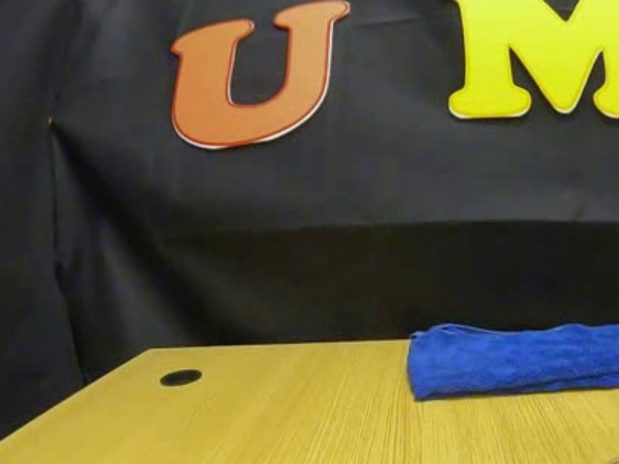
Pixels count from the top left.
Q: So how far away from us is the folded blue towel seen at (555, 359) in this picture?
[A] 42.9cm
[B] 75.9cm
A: A
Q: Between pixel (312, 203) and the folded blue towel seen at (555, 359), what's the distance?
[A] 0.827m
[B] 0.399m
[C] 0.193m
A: B
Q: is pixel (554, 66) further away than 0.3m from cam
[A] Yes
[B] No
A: A
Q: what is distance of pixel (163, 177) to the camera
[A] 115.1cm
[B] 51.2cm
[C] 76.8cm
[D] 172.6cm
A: C
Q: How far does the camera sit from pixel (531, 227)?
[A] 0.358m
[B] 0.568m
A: B
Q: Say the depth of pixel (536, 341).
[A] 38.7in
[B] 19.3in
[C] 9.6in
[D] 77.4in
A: B
